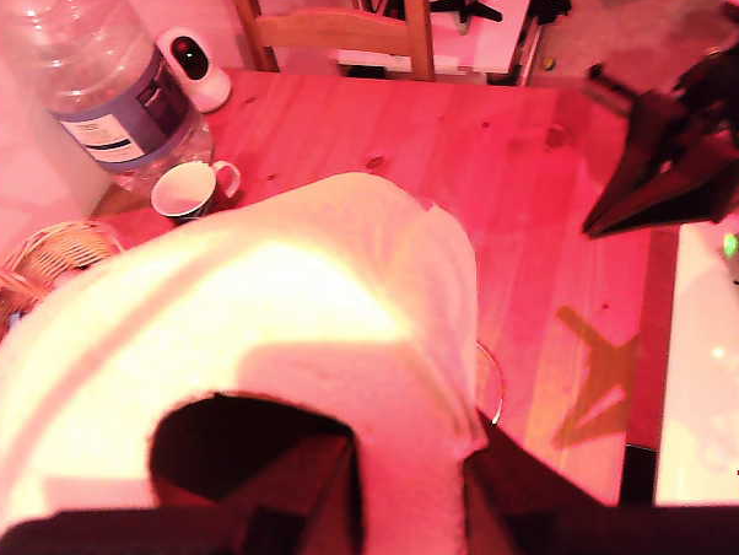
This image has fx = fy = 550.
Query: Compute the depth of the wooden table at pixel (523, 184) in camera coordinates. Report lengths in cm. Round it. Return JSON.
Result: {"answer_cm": 67}
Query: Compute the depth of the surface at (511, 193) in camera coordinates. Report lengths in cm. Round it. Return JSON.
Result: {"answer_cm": 67}
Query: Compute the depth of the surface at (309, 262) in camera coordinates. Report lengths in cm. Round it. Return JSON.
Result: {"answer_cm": 9}
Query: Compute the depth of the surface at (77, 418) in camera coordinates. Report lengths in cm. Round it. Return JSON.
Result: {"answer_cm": 10}
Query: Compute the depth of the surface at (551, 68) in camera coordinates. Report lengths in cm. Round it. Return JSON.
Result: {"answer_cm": 172}
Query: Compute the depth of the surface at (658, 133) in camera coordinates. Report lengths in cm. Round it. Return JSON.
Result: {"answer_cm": 32}
